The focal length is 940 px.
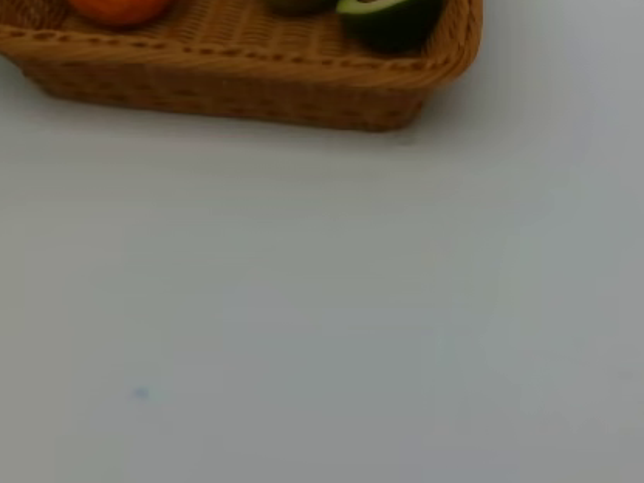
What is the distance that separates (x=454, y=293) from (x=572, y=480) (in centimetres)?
11.0

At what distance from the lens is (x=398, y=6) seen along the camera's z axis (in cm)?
56.1

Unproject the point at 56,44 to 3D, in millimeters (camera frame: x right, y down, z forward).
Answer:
(-145, -108, 516)

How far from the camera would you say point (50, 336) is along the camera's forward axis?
1.522ft

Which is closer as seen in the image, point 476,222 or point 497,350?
point 497,350

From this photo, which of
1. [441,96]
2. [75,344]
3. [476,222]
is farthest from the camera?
[441,96]

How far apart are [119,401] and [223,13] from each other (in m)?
0.295

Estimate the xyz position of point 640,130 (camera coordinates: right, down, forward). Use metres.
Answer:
(0.191, -0.067, 0.567)

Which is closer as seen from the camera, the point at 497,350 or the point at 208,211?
the point at 497,350

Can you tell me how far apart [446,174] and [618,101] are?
12.9cm

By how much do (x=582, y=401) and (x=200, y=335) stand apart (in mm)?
184

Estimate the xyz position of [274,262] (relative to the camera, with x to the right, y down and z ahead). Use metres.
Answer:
(-0.025, 0.011, 0.497)

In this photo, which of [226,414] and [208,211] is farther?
[208,211]

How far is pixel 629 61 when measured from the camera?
61.1 cm

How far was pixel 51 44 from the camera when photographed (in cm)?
51.6

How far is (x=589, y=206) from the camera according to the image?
0.526 meters

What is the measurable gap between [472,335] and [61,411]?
0.199 m

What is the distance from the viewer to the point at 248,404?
439 millimetres

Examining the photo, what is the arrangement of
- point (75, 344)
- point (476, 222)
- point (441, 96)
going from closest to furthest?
point (75, 344) → point (476, 222) → point (441, 96)

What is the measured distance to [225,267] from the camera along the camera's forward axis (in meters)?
0.494

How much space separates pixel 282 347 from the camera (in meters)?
0.460

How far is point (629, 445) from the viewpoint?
1.406 feet

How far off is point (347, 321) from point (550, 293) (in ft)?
0.347
